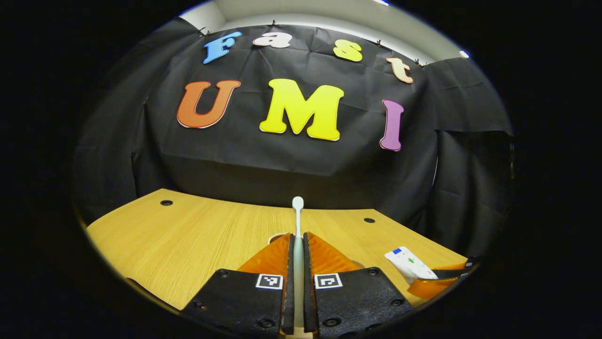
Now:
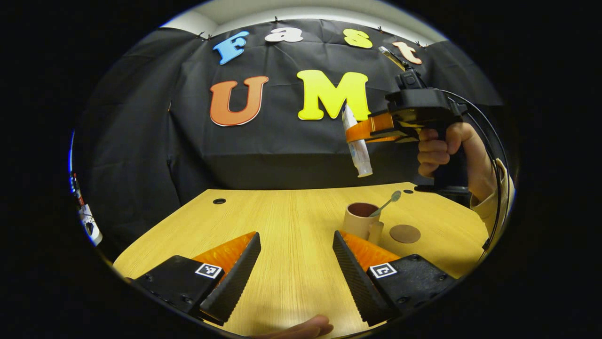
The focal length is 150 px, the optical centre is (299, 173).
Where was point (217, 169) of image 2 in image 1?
[173, 170]
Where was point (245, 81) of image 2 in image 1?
[218, 83]
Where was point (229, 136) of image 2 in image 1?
[189, 138]
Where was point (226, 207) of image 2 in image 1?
[170, 210]
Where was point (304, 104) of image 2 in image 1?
[267, 115]
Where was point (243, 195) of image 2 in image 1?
[192, 201]
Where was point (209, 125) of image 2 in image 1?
[174, 124]
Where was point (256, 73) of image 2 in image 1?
[231, 76]
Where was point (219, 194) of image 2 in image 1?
[170, 195]
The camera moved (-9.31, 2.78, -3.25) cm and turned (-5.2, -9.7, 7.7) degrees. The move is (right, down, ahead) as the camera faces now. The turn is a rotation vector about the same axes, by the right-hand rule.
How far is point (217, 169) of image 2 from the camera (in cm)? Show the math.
Same point in image 1: (173, 170)
Lens distortion: too large to triangulate
Depth ≈ 62.1 cm
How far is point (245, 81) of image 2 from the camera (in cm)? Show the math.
Same point in image 1: (218, 83)
Lens distortion: too large to triangulate
Depth ≈ 56.6 cm
